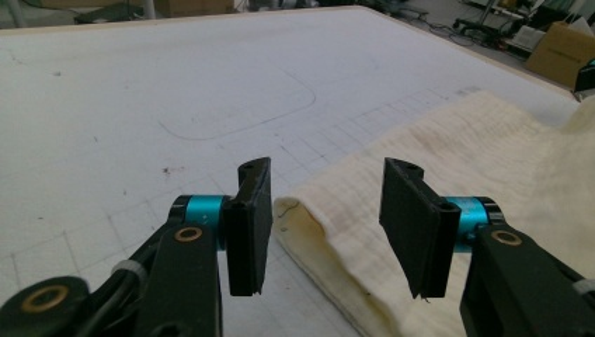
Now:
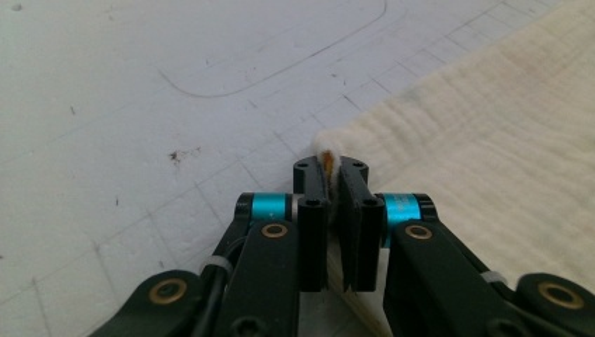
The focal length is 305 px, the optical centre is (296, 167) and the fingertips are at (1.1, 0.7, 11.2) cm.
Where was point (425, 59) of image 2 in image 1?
[336, 131]
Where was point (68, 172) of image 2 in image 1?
[90, 173]
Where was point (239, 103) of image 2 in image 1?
[212, 144]
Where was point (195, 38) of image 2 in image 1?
[185, 105]
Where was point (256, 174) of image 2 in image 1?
[220, 184]
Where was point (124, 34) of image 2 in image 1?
[135, 97]
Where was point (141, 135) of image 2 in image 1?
[143, 157]
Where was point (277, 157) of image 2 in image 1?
[234, 176]
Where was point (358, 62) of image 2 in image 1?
[292, 129]
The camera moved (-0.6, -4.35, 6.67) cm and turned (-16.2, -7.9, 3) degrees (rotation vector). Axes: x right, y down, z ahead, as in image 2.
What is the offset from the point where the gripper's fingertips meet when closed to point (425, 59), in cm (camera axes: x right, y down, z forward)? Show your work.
Same point in image 1: (336, 131)
Lens distortion: small
Without the rotation = (336, 131) rotated by (16.2, 7.9, -3) degrees = (381, 32)
Shift in x = 381 − 425 = -44 px
Pixels from centre = 381 − 296 = 85 px
Depth = (focal length × move right − pixels from centre × move ahead) / shift = (305 × (-0.6) − 85 × 6.67) / (-44) = (-183 − 566.95) / (-44) = -749.95 / (-44) = 17.0 cm
Right of the camera = (x − centre x) × depth / focal length = (425 − 296) × 17.0 / 305 = 7.2 cm
Down from the camera = (y − centre y) × depth / focal length = (59 − 167) × 17.0 / 305 = -6.0 cm
Offset = (right, down, depth) − fingertips = (7.2, -6.0, 17.0) − (1.1, 0.7, 11.2) = (6.1, -6.7, 5.8) cm
Between the fingers? no
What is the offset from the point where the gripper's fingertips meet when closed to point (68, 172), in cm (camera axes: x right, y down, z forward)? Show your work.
Same point in image 1: (90, 173)
Lens distortion: small
Without the rotation = (90, 173) rotated by (16.2, 7.9, -3) degrees = (140, 97)
Shift in y = 97 − 172 = -75 px
Pixels from centre = 97 − 167 = -70 px
Depth = (focal length × move down − pixels from centre × move ahead) / shift = (305 × (-4.35) − (-70) × 6.67) / (-75) = (-1326.75 − (-466.9)) / (-75) = -859.85 / (-75) = 11.5 cm
Right of the camera = (x − centre x) × depth / focal length = (68 − 296) × 11.5 / 305 = -8.6 cm
Down from the camera = (y − centre y) × depth / focal length = (172 − 167) × 11.5 / 305 = 0.2 cm
Offset = (right, down, depth) − fingertips = (-8.6, 0.2, 11.5) − (1.1, 0.7, 11.2) = (-9.7, -0.5, 0.3) cm
Between the fingers? no
